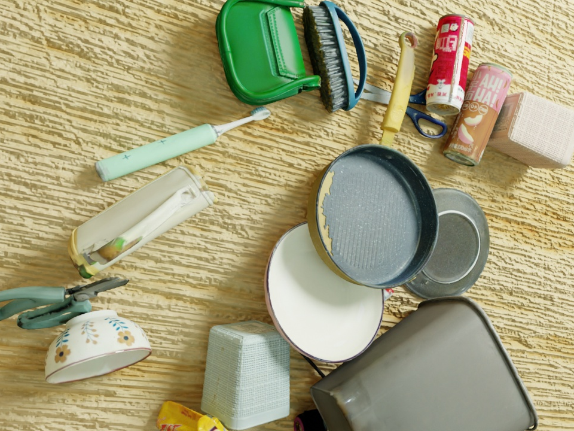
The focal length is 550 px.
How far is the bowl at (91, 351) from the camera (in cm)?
64.1
